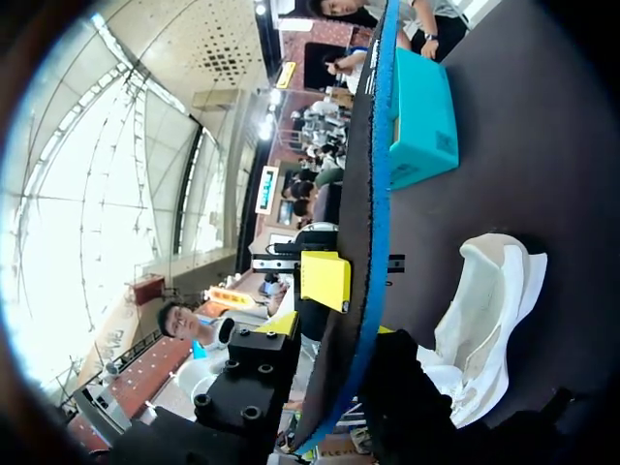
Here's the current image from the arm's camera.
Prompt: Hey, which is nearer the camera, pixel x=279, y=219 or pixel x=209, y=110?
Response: pixel x=209, y=110

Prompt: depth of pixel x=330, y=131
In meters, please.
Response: 4.37

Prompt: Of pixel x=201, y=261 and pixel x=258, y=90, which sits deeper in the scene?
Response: pixel x=201, y=261

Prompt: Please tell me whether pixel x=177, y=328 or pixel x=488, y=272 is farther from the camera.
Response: pixel x=177, y=328

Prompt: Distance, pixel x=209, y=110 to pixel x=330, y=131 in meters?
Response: 4.05

